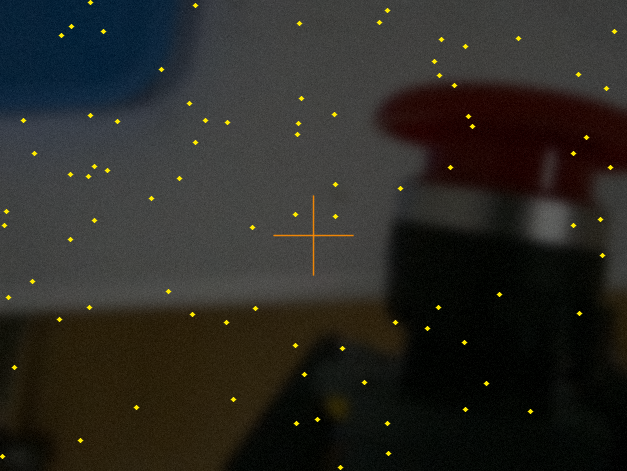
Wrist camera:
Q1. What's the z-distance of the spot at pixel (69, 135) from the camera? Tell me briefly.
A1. Depth: 40.6 centimeters.

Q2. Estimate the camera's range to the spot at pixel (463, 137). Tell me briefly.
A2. 8.0 centimeters, roughly.

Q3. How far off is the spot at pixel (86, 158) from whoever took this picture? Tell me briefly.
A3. Approximately 39.7 centimeters.

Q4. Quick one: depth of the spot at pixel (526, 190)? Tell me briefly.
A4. About 7.5 centimeters from the camera.

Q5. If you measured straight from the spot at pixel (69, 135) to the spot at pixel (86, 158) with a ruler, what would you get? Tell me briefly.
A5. Around 2.2 centimeters.

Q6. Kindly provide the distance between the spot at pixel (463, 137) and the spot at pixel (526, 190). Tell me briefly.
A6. Close to 1.1 centimeters.

